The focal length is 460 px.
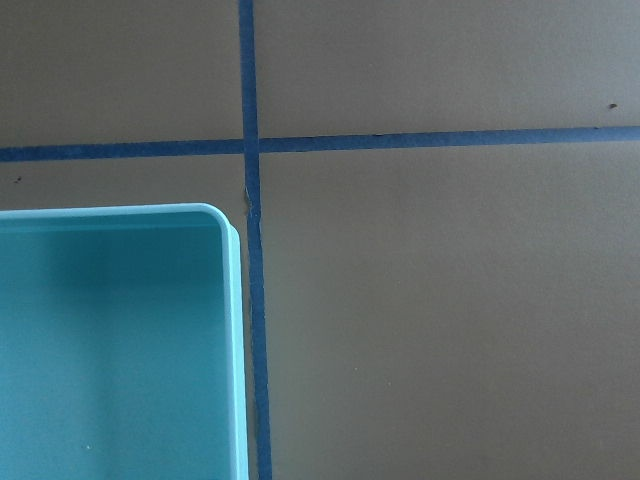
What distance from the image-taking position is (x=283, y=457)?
0.334 meters

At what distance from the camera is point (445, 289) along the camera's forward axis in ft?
1.103

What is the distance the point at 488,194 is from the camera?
335 millimetres

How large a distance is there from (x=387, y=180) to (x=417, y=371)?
141 millimetres

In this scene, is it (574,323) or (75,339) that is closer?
(75,339)

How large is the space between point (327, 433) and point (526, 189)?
229 mm

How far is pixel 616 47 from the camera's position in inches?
13.21

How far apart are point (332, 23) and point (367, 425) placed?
0.289 metres

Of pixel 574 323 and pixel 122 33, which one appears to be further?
pixel 574 323

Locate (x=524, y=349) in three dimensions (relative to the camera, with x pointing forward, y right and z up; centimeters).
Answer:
(34.0, 15.0, -8.2)

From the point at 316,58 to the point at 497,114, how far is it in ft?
0.446

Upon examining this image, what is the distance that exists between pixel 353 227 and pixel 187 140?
13.2 cm

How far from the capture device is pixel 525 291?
33.9cm

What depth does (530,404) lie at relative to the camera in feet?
1.121

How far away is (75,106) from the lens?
1.048ft

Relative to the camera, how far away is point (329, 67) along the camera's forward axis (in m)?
0.327

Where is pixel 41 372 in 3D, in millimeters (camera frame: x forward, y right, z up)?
(320, -194, -93)

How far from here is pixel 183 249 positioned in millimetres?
323

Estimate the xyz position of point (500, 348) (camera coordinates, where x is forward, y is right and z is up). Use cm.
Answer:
(34.0, 13.2, -8.1)

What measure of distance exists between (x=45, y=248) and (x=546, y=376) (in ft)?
1.214
